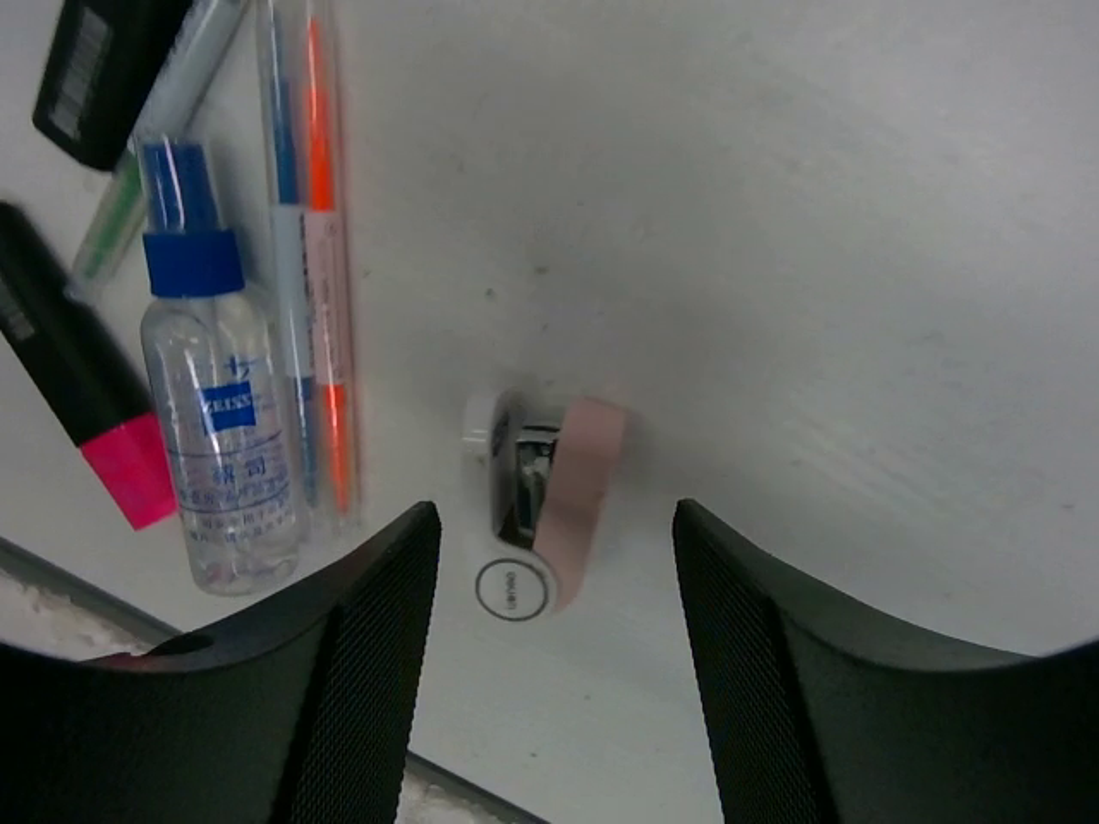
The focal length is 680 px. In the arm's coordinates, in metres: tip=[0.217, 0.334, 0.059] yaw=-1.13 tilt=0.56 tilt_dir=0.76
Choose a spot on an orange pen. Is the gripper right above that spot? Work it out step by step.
Orange pen: pixel (327, 249)
Spot straight below the gripper: (576, 460)
Error right in the picture ≈ -0.071 m
Error up in the picture ≈ 0.050 m
Picture right, in the arm's axes = (cos(yaw), sin(yaw)) = (cos(-1.13), sin(-1.13)) = (0.427, -0.904)
Picture up, in the arm's axes = (-sin(yaw), cos(yaw)) = (0.904, 0.427)
Move = error right × picture right + error up × picture up = -0.071 × (0.427, -0.904) + 0.050 × (0.904, 0.427) = (0.015, 0.086) m
Goal = tip + move = (0.217, 0.334) + (0.015, 0.086) = (0.232, 0.420) m
Distance to move = √(0.015² + 0.086²) = 0.087 m
Lined up (within 0.02 m)? 0.087 ≥ 0.02, so no
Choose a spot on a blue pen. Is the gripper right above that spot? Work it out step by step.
Blue pen: pixel (287, 227)
Spot straight below the gripper: (576, 460)
Error right in the picture ≈ -0.082 m
Error up in the picture ≈ 0.055 m
Picture right, in the arm's axes = (cos(yaw), sin(yaw)) = (cos(-1.13), sin(-1.13)) = (0.427, -0.904)
Picture up, in the arm's axes = (-sin(yaw), cos(yaw)) = (0.904, 0.427)
Move = error right × picture right + error up × picture up = -0.082 × (0.427, -0.904) + 0.055 × (0.904, 0.427) = (0.015, 0.098) m
Goal = tip + move = (0.217, 0.334) + (0.015, 0.098) = (0.232, 0.432) m
Distance to move = √(0.015² + 0.098²) = 0.099 m
Lined up (within 0.02 m)? 0.099 ≥ 0.02, so no
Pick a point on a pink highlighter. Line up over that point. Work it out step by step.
Pink highlighter: pixel (86, 378)
Spot straight below the gripper: (576, 460)
Error right in the picture ≈ -0.149 m
Error up in the picture ≈ 0.013 m
Picture right, in the arm's axes = (cos(yaw), sin(yaw)) = (cos(-1.13), sin(-1.13)) = (0.427, -0.904)
Picture up, in the arm's axes = (-sin(yaw), cos(yaw)) = (0.904, 0.427)
Move = error right × picture right + error up × picture up = -0.149 × (0.427, -0.904) + 0.013 × (0.904, 0.427) = (-0.052, 0.140) m
Goal = tip + move = (0.217, 0.334) + (-0.052, 0.140) = (0.165, 0.474) m
Distance to move = √((-0.052)² + 0.140²) = 0.149 m
Lined up already (within 0.02 m)? 0.149 ≥ 0.02, so no
